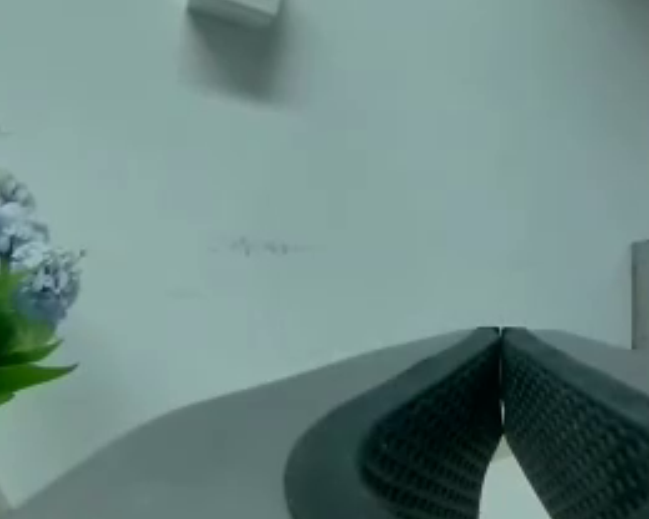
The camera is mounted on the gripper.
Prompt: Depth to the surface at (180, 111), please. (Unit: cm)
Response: 36.7 cm

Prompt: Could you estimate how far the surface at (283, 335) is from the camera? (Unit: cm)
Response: 43.7 cm

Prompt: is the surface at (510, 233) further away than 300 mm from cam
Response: Yep

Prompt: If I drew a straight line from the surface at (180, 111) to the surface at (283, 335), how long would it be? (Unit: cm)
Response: 24.6 cm

